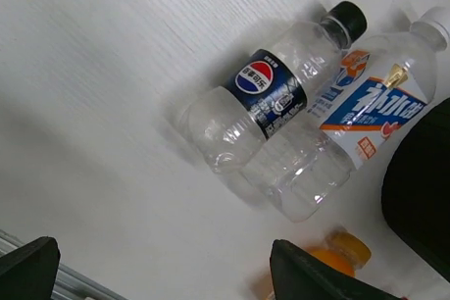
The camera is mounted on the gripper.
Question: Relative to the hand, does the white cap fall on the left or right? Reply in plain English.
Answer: Right, no doubt.

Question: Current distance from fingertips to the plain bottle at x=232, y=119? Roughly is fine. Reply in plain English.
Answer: It's 16 cm.

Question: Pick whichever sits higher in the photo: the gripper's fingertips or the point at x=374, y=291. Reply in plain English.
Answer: In the photo, the gripper's fingertips appear higher than the point at x=374, y=291.

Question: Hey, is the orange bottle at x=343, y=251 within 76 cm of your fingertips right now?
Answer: Yes.

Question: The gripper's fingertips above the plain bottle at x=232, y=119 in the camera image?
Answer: No.

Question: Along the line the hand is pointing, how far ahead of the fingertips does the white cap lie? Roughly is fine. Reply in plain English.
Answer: 21 cm or so.

